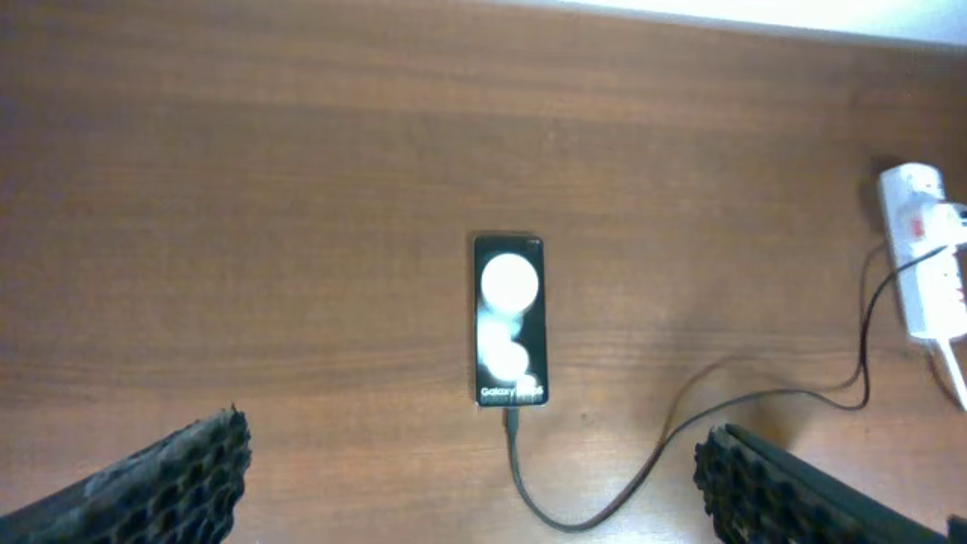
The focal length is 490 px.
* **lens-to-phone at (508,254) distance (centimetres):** 48
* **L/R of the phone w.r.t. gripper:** right
